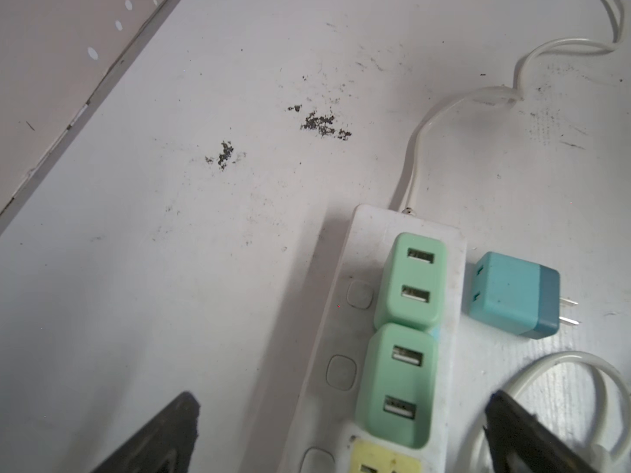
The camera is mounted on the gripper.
If this photo were mirrored left-to-right, would the loose teal plug appear on the right or left of the white power strip?
=> Left
Which way, right or left in the image, would the loose teal plug be shoved if the white power strip were pushed straight into it?
=> Right
